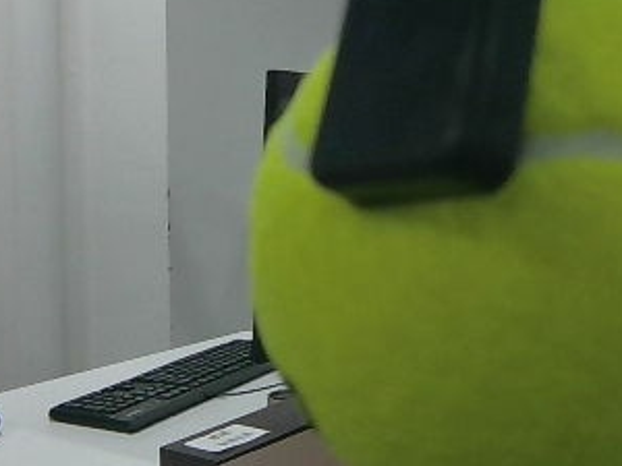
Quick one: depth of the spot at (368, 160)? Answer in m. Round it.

0.11m from the camera.

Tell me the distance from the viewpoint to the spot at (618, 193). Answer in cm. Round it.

Depth: 11cm.

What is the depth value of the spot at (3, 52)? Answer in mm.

Its depth is about 2571mm.

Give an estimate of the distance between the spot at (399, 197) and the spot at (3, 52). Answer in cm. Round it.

Estimated: 263cm.

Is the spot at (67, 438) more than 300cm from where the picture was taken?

No.

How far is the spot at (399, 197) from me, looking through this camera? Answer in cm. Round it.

About 11cm from the camera.

